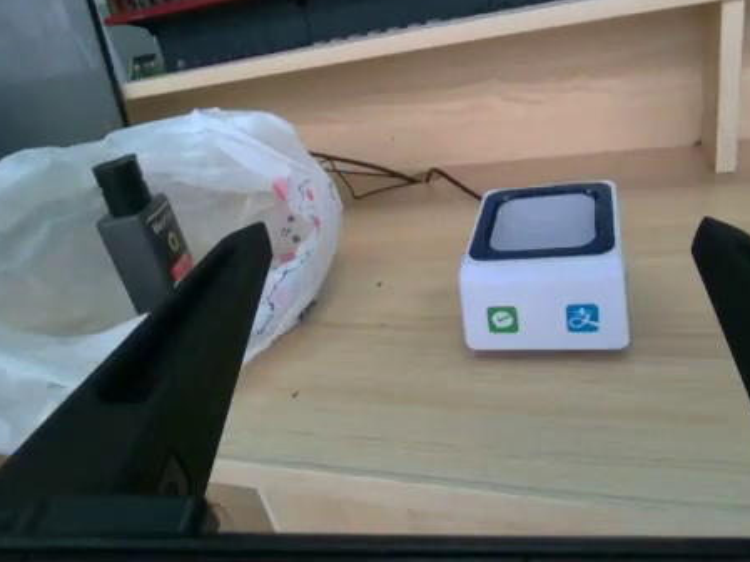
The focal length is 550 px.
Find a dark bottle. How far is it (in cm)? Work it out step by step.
Position in the image: (141, 235)
Edge pixels: (105, 246), (173, 214)
Span in pixels = √((173 − 105)² + (246 − 214)²) = 75 px
Physical span ≈ 5.7 cm
Distance from the camera = focal length × physical span ÷ span in pixels = 550 × 5.7 ÷ 75 = 41.8 cm
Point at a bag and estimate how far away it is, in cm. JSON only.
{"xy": [22, 305], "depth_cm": 41.9}
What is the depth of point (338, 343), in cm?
38.4
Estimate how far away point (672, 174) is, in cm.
55.7
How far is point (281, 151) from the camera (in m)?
0.508
